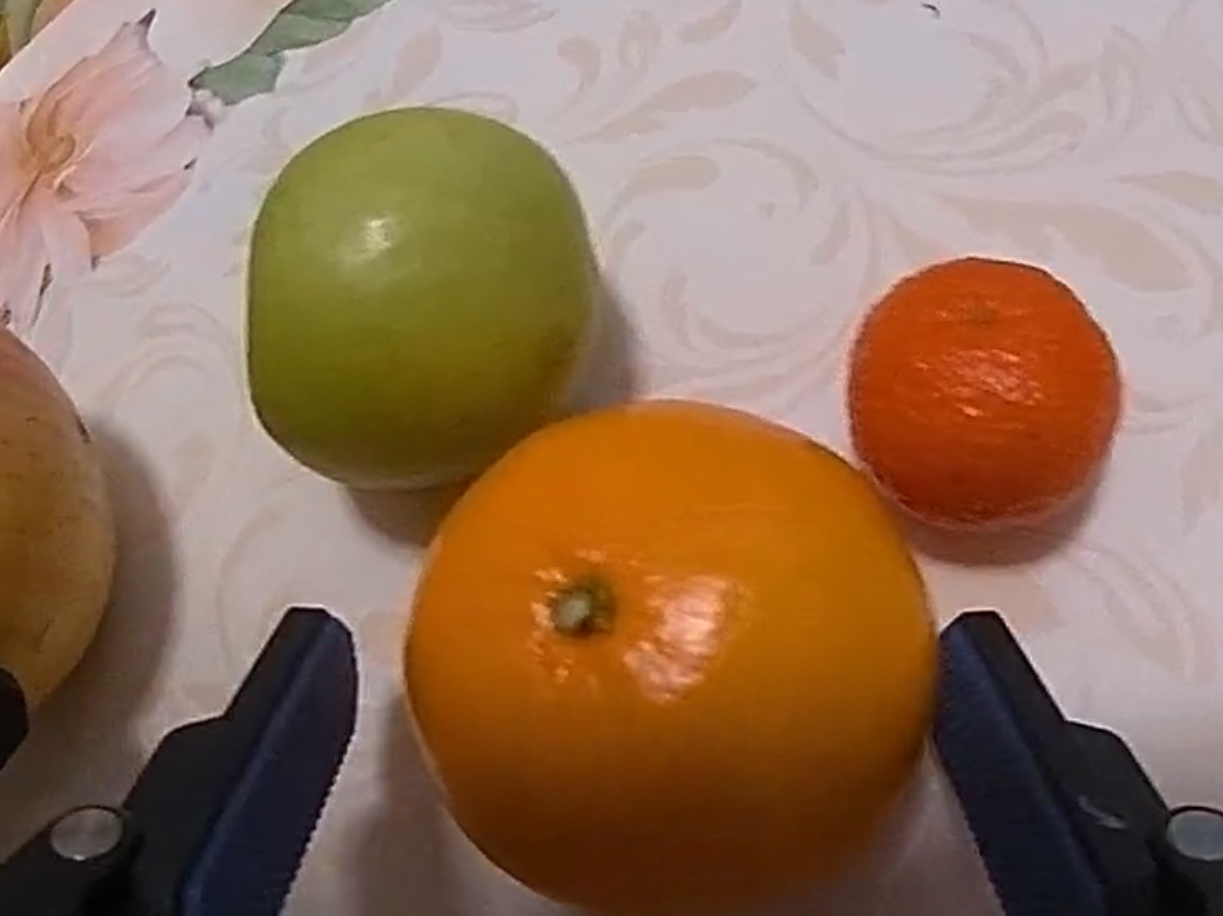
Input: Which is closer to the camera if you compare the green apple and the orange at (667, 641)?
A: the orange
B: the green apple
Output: A
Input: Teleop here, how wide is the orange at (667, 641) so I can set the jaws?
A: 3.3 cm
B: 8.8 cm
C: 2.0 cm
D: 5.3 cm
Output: D
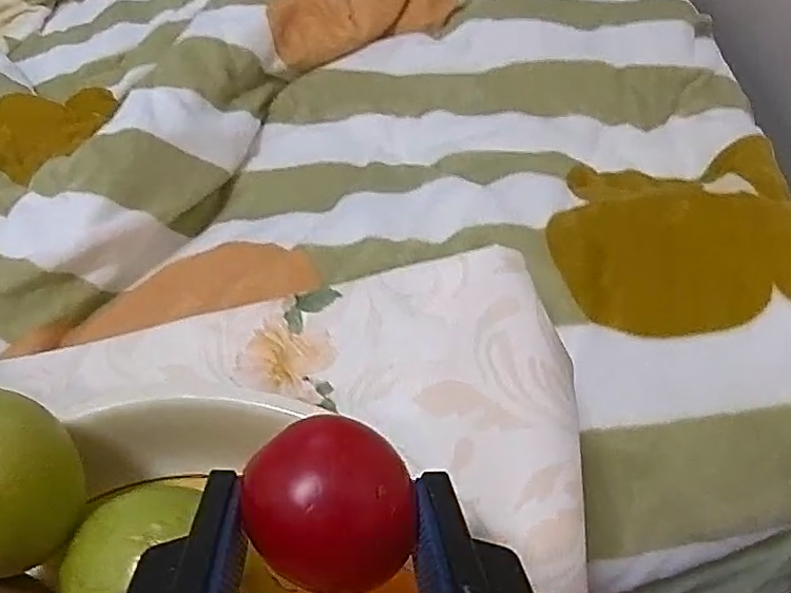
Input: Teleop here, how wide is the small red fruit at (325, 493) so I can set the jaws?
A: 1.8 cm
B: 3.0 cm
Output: B
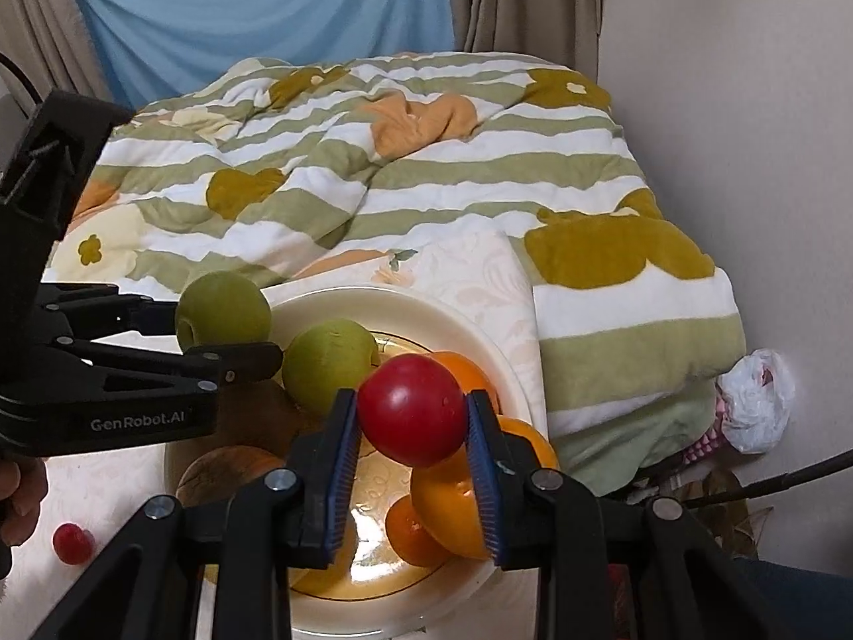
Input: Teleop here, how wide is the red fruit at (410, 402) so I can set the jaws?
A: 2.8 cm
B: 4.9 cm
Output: A
